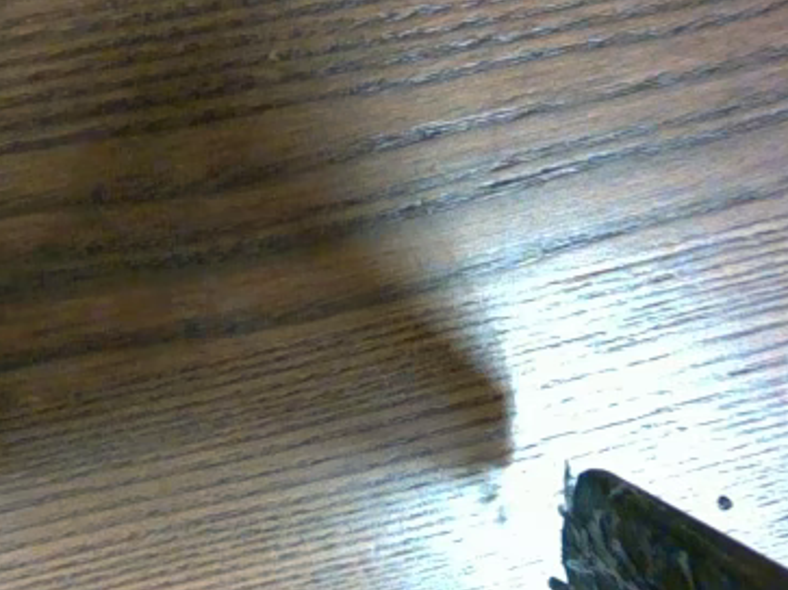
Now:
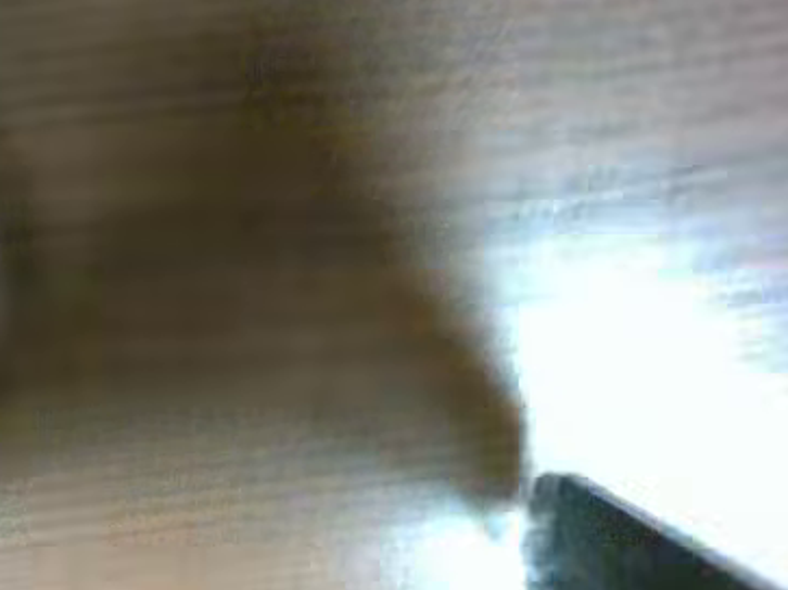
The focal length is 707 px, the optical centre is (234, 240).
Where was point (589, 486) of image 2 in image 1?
on the gripper
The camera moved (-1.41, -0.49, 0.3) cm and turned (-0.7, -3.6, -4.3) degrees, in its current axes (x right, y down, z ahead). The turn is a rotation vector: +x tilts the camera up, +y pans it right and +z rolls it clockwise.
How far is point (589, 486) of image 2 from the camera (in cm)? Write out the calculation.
In image 1: it moves with the camera, so can't triangulate
Depth by eye ≈ 8.4 cm
